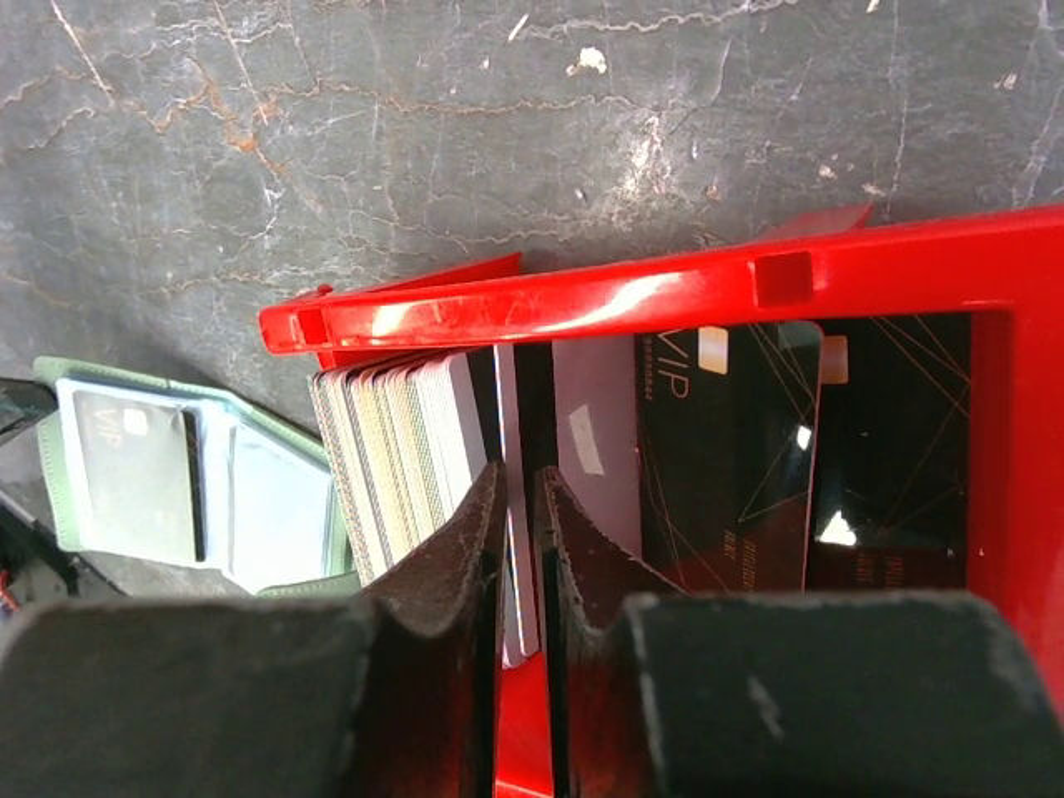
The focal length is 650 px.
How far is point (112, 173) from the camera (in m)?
0.275
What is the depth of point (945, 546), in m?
0.149
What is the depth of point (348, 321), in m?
0.135
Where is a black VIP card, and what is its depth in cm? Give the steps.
Pixel: (729, 394)
Endpoints: (640, 456), (812, 456)
Span in the image = 812 - 640 = 172 px
Real span ~ 4.5 cm
Depth = focal length * real span / span in the image = 650 * 4.5 / 172 = 17.0 cm
